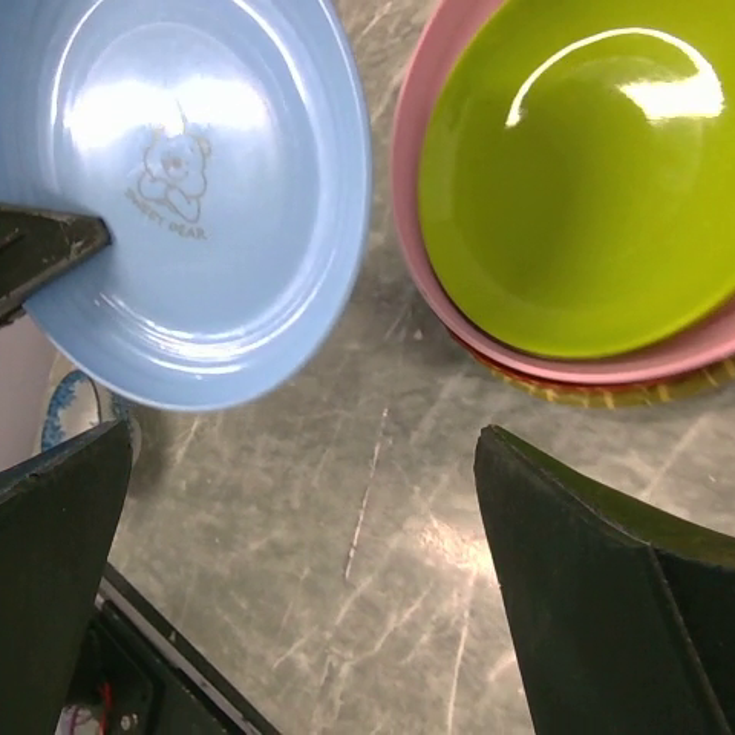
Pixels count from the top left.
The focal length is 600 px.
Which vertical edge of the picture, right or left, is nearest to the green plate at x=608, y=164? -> right
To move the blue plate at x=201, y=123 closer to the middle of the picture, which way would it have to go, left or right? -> right
